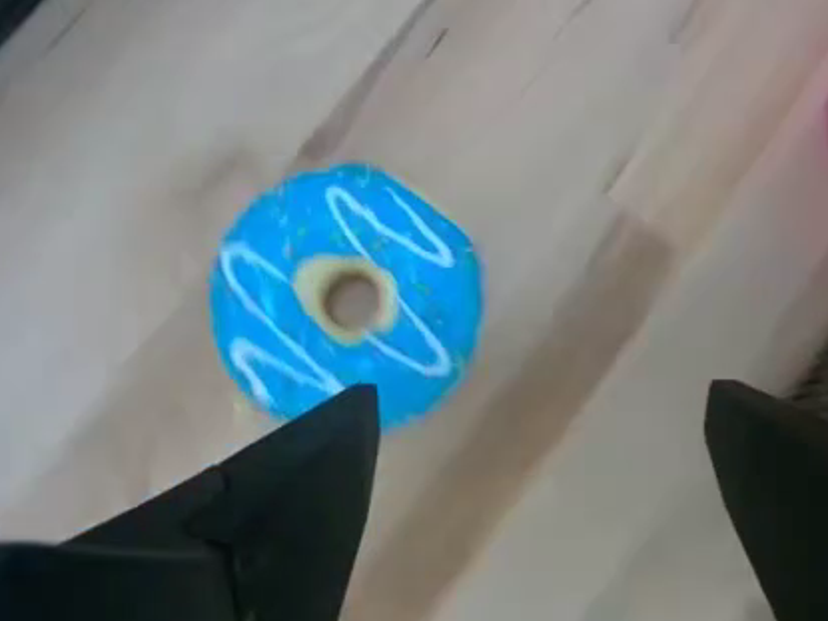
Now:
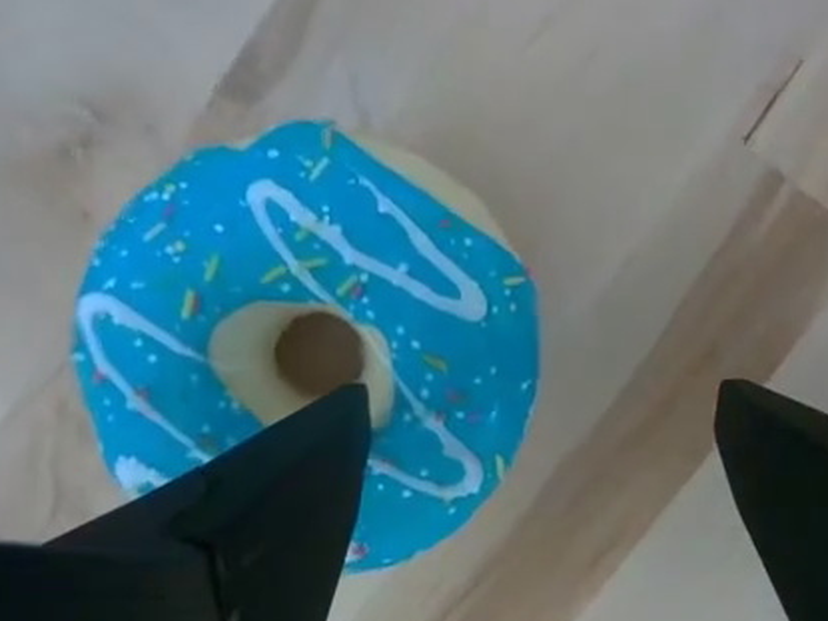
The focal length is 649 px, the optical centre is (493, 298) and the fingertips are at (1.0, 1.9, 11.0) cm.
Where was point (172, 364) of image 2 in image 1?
[272, 284]
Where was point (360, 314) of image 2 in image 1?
[381, 263]
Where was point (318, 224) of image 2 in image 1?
[363, 211]
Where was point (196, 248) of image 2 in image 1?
[295, 221]
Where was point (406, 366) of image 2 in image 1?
[406, 292]
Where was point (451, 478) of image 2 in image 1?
[432, 362]
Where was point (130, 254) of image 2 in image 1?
[258, 222]
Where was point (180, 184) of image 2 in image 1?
[288, 187]
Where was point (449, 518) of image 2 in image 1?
[431, 389]
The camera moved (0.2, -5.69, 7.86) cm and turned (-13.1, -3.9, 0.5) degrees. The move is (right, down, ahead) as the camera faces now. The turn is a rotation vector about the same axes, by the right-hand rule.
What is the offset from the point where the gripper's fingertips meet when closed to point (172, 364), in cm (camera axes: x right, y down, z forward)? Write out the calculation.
In image 1: (272, 284)
Lens distortion: small
With the camera's turn undone = (272, 284) rotated by (13.1, 3.9, -0.5) degrees = (314, 136)
Shift in y = 136 - 364 = -228 px
Pixels from centre = 136 - 298 = -162 px
Depth = (focal length * move down - pixels from centre * move ahead) / shift = (649 * (-5.69) - (-162) * 7.86) / (-228) = (-3692.81 - (-1273.32)) / (-228) = -2419.49 / (-228) = 10.6 cm
Right of the camera = (x - centre x) * depth / focal length = (172 - 493) * 10.6 / 649 = -5.2 cm
Down from the camera = (y - centre y) * depth / focal length = (364 - 298) * 10.6 / 649 = 1.1 cm
Offset = (right, down, depth) - fingertips = (-5.2, 1.1, 10.6) - (1.0, 1.9, 11.0) = (-6.2, -0.8, -0.4) cm
Would the fingertips close on that exact spot? no
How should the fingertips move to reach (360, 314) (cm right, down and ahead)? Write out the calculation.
In image 1: (381, 263)
Lens distortion: small
With the camera's turn undone = (381, 263) rotated by (13.1, 3.9, -0.5) degrees = (422, 111)
Shift in y = 111 - 314 = -203 px
Pixels from centre = 111 - 298 = -187 px
Depth = (focal length * move down - pixels from centre * move ahead) / shift = (649 * (-5.69) - (-187) * 7.86) / (-203) = (-3692.81 - (-1469.82)) / (-203) = -2222.99 / (-203) = 11.0 cm
Right of the camera = (x - centre x) * depth / focal length = (360 - 493) * 11.0 / 649 = -2.3 cm
Down from the camera = (y - centre y) * depth / focal length = (314 - 298) * 11.0 / 649 = 0.3 cm
Offset = (right, down, depth) - fingertips = (-2.3, 0.3, 11.0) - (1.0, 1.9, 11.0) = (-3.3, -1.6, 0.0) cm
Would the fingertips close on that exact spot? maybe
